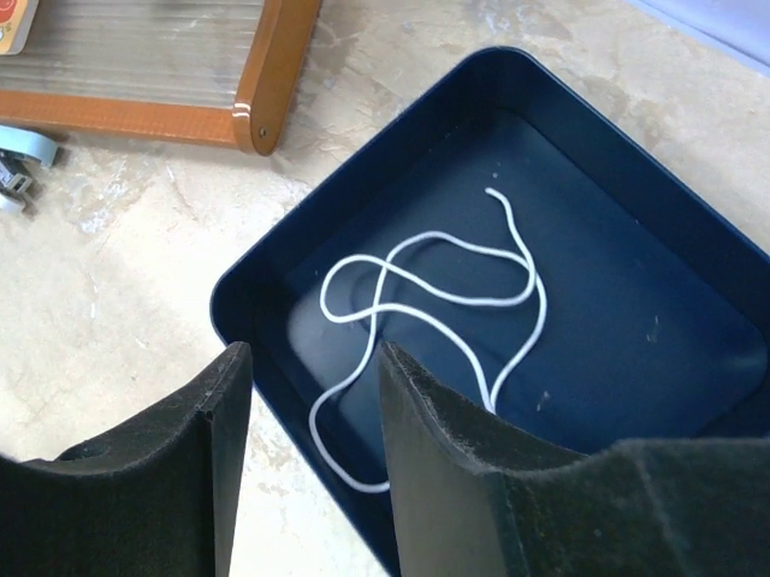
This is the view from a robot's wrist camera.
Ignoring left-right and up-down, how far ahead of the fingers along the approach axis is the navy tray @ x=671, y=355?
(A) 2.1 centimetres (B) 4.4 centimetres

(B)

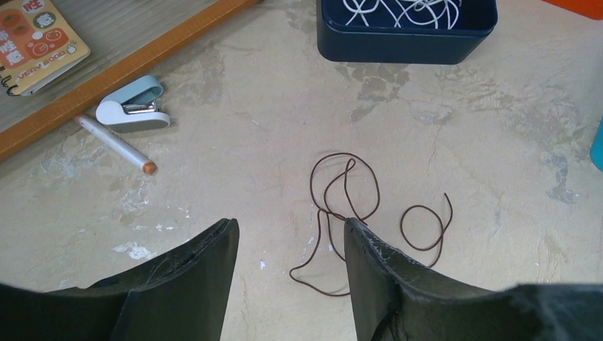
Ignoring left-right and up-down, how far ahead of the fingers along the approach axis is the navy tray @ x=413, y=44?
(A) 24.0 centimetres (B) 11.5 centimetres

(A)

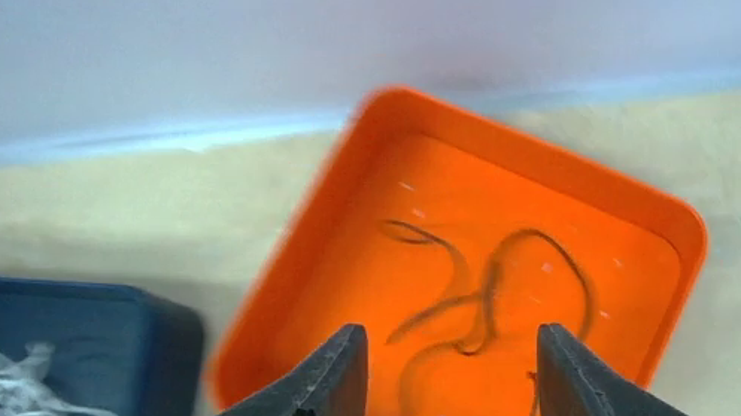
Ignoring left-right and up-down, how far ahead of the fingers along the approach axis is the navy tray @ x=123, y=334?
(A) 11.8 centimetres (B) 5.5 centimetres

(A)

